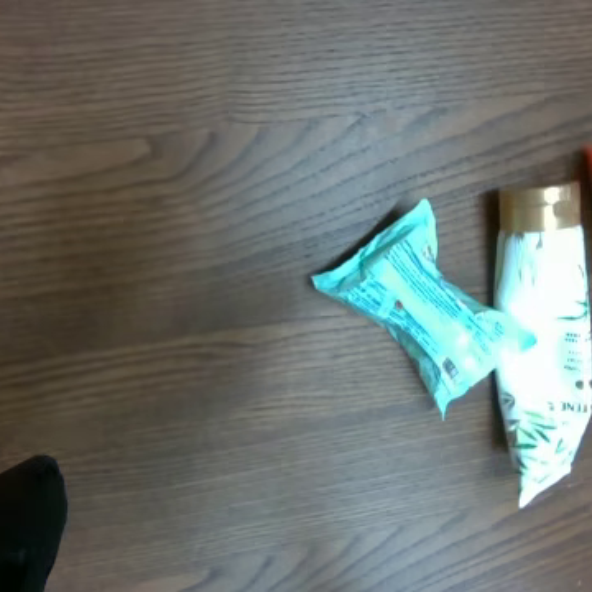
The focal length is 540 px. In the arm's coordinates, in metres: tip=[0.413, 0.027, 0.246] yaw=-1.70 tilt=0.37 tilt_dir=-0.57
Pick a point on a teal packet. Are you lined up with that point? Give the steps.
Teal packet: at (453, 334)
Going straight down, the gripper lands at: (269, 302)
Offset right in the picture ≈ 0.110 m
Offset up in the picture ≈ -0.016 m
Picture right, in the arm's axes = (cos(yaw), sin(yaw)) = (cos(-1.70), sin(-1.70)) = (-0.129, -0.992)
Picture up, in the arm's axes = (-sin(yaw), cos(yaw)) = (0.992, -0.129)
Move = offset right × picture right + offset up × picture up = 0.110 × (-0.129, -0.992) + (-0.016) × (0.992, -0.129) = (-0.030, -0.107) m
Target = tip + move = (0.413, 0.027) + (-0.030, -0.107) = (0.383, -0.080) m
Length of the move = √((-0.030)² + (-0.107)²) = 0.111 m
Lined up (within 0.02 m)? 0.111 ≥ 0.02, so no
